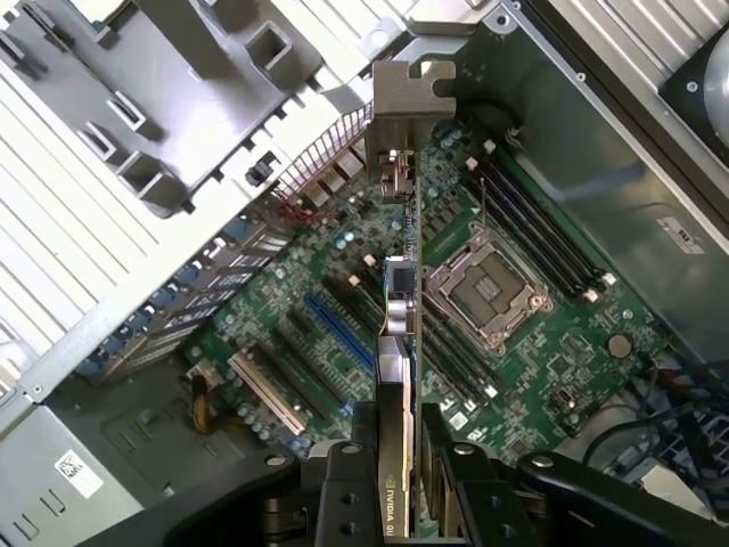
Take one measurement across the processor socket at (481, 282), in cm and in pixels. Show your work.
Real span: about 8.1 cm
Opposite edges: (454, 255), (521, 323)
Span in pixels = sqrt((521 - 454)^2 + (323 - 255)^2) = 95 px
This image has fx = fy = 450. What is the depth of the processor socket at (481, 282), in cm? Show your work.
Depth = focal length * real span / span in pixels = 450 * 8.1 / 95 = 38.4 cm
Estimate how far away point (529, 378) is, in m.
0.384
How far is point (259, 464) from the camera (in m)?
0.107
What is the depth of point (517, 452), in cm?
38.7
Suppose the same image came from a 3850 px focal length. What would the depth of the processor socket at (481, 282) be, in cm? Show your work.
Depth = focal length * real span / span in pixels = 3850 * 8.1 / 95 = 328.3 cm
